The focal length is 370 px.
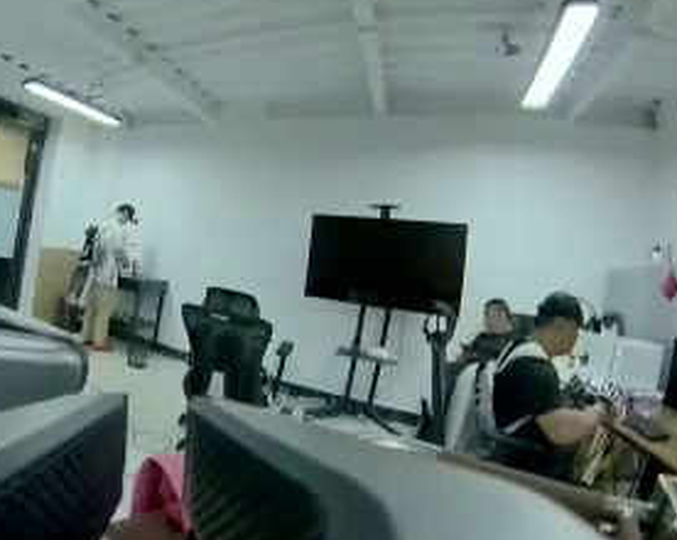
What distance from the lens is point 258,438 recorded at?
7.9cm

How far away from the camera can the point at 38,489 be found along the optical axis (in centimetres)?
5.5

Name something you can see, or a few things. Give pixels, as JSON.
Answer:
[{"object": "pink cloth", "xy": [165, 504]}]

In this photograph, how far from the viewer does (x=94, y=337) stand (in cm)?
322.0

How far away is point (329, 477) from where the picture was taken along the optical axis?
0.069 m
